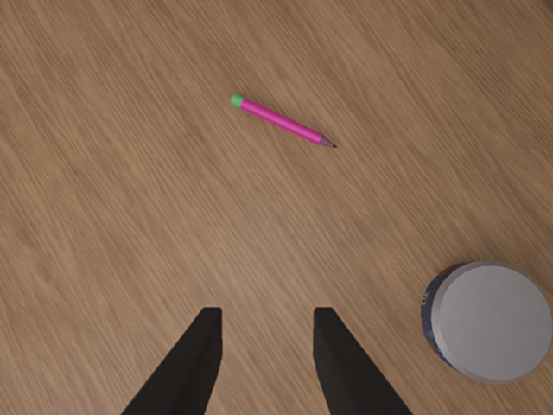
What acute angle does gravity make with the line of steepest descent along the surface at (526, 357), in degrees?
90
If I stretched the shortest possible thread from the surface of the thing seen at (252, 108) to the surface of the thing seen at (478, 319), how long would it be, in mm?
128
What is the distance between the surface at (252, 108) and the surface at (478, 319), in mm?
234
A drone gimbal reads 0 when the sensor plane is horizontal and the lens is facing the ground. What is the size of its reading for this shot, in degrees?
9
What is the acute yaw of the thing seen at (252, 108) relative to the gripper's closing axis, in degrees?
27
